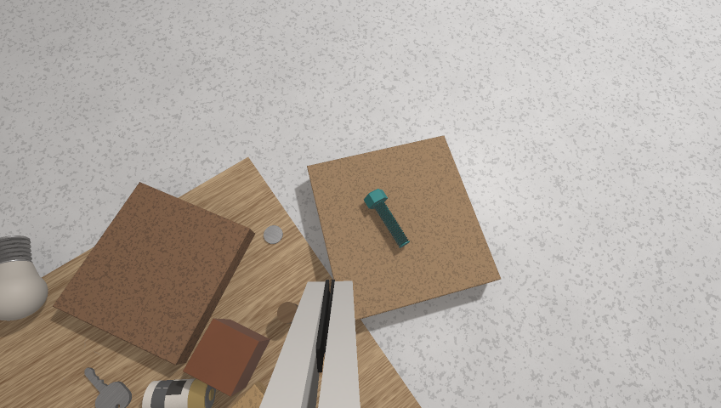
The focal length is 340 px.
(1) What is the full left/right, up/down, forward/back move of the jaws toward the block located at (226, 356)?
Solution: left by 9.6cm; down by 14.0cm; forward by 11.4cm
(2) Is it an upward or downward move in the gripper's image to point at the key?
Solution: down
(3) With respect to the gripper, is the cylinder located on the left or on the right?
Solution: left
